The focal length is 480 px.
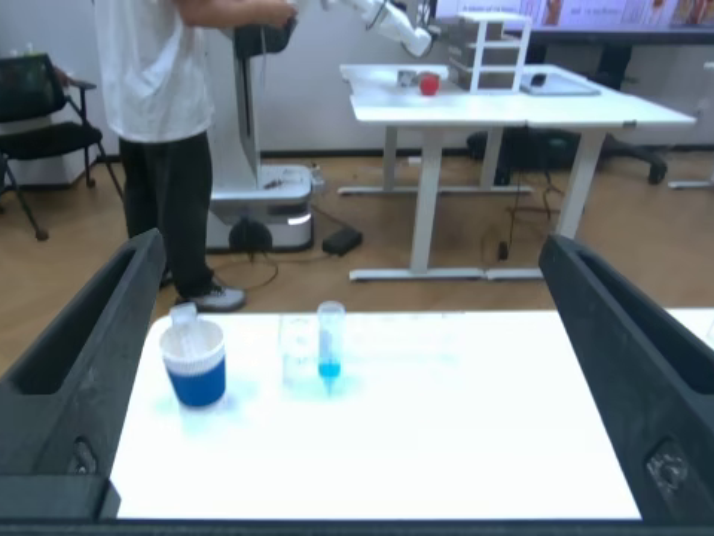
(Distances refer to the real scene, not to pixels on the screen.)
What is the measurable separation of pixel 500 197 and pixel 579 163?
102.6 centimetres

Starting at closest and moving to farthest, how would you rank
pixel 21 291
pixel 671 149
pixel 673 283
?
pixel 21 291, pixel 673 283, pixel 671 149

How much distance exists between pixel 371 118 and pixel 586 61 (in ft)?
7.192

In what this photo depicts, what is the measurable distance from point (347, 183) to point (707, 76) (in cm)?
260.7

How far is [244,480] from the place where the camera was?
48.3cm

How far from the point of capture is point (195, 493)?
18.36 inches

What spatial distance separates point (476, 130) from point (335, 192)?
132.2 centimetres

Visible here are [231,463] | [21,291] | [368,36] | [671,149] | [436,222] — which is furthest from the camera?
[671,149]

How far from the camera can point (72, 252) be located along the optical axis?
2.244m

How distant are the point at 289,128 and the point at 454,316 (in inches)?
117.39

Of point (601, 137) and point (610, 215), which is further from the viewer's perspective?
point (610, 215)

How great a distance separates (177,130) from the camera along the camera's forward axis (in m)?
1.421

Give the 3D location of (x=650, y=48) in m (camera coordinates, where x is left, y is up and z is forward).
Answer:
(-1.939, 1.456, 3.333)

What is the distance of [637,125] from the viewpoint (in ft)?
5.746

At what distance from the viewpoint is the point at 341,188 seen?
297.9 cm

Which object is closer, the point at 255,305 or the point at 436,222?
the point at 255,305

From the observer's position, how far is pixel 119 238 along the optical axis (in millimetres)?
2365

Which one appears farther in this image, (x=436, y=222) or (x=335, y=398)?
(x=436, y=222)

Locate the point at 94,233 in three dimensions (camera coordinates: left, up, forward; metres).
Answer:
(1.386, 0.185, 2.418)

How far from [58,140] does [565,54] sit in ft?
9.971

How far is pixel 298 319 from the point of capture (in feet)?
2.305

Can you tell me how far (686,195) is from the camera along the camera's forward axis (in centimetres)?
302.8

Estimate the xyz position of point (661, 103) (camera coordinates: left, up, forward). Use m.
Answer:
(-2.133, 1.159, 3.550)
